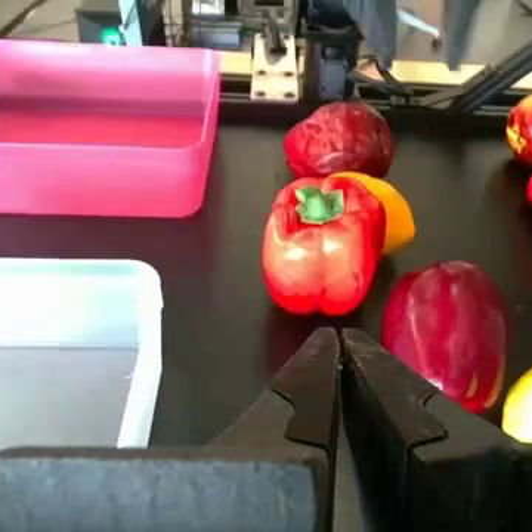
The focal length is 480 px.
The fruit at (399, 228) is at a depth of 329mm.
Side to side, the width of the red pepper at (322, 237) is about 70mm.
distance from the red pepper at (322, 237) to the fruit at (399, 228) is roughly 80mm
